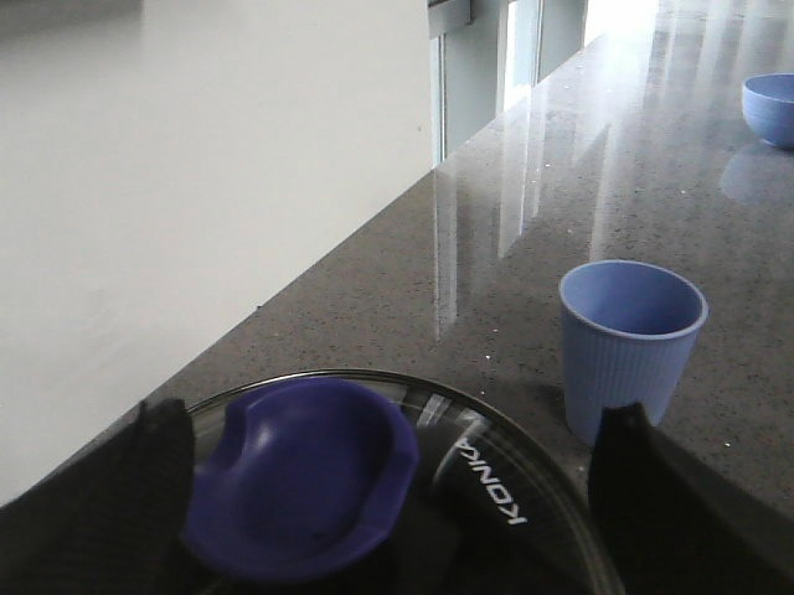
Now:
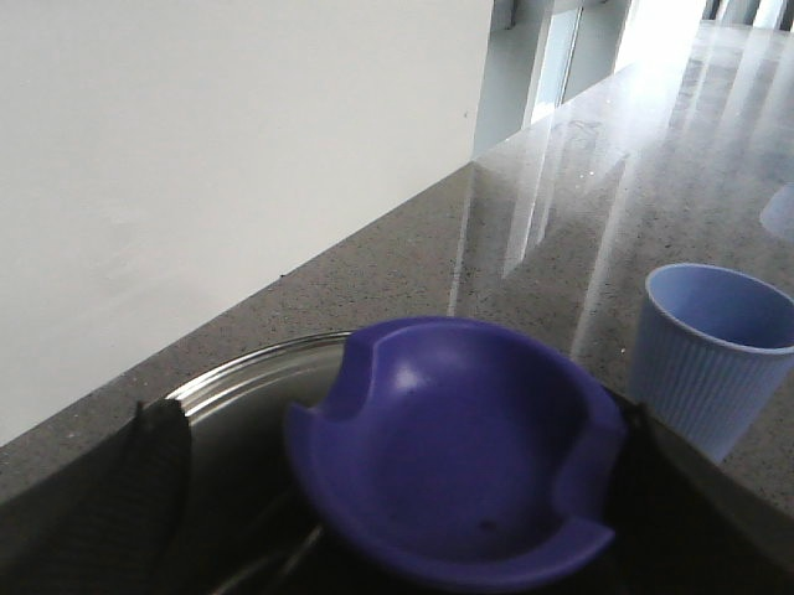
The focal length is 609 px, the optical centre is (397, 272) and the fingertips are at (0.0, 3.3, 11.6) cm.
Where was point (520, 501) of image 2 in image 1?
[341, 512]
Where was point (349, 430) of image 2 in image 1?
[227, 478]
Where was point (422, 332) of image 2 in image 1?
[281, 396]
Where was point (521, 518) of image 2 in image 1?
[339, 525]
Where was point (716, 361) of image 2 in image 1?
[620, 349]
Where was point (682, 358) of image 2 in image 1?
[594, 350]
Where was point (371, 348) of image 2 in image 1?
[245, 413]
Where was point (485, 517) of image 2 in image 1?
[316, 530]
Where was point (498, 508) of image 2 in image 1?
[326, 523]
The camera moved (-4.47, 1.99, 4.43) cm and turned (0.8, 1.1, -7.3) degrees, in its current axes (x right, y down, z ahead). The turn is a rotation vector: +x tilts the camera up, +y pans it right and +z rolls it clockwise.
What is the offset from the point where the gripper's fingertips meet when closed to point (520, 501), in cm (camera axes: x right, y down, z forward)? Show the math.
In image 1: (341, 512)
Lens distortion: small
With the camera's turn undone = (341, 512) rotated by (-0.8, -1.1, 7.3) degrees = (298, 513)
Shift in x = 298 − 520 = -222 px
Pixels from centre = 298 − 397 = -99 px
Depth = (focal length × move right − pixels from centre × move ahead) ÷ shift = (609 × (-4.47) − (-99) × 4.43) ÷ (-222) = (-2722.23 − (-438.57)) ÷ (-222) = -2283.66 ÷ (-222) = 10.3 cm
Right of the camera = (x − centre x) × depth ÷ focal length = (520 − 397) × 10.3 ÷ 609 = 2.1 cm
Down from the camera = (y − centre y) × depth ÷ focal length = (501 − 272) × 10.3 ÷ 609 = 3.9 cm
Offset = (right, down, depth) − fingertips = (2.1, 3.9, 10.3) − (0.0, 3.3, 11.6) = (2.1, 0.6, -1.3) cm
Would the fingertips close on that exact spot? maybe
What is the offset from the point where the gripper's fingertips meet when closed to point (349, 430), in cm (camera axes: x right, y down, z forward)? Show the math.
In image 1: (227, 478)
Lens distortion: small
With the camera's turn undone = (227, 478) rotated by (-0.8, -1.1, 7.3) degrees = (188, 464)
Shift in x = 188 − 349 = -161 px
Pixels from centre = 188 − 397 = -209 px
Depth = (focal length × move right − pixels from centre × move ahead) ÷ shift = (609 × (-4.47) − (-209) × 4.43) ÷ (-161) = (-2722.23 − (-925.87)) ÷ (-161) = -1796.36 ÷ (-161) = 11.2 cm
Right of the camera = (x − centre x) × depth ÷ focal length = (349 − 397) × 11.2 ÷ 609 = -0.9 cm
Down from the camera = (y − centre y) × depth ÷ focal length = (430 − 272) × 11.2 ÷ 609 = 2.9 cm
Offset = (right, down, depth) − fingertips = (-0.9, 2.9, 11.2) − (0.0, 3.3, 11.6) = (-0.9, -0.4, -0.4) cm
Would the fingertips close on that exact spot? yes
